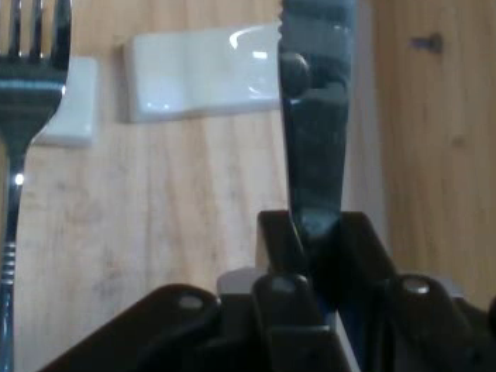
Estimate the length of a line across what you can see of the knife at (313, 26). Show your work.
Actual size ≈ 1.4 cm
Endpoints: (280, 25), (353, 29)
Size in the image = √((353 - 280)² + (29 - 25)²) = 73 px
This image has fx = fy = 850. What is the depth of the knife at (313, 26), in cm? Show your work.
Distance from the camera = focal length × actual size / size in the image = 850 × 1.4 / 73 = 16.3 cm
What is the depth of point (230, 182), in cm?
32.6
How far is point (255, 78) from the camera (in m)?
0.318
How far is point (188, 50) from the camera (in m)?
0.317
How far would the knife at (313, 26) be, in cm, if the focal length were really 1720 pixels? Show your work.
Distance from the camera = focal length × actual size / size in the image = 1720 × 1.4 / 73 = 33.0 cm
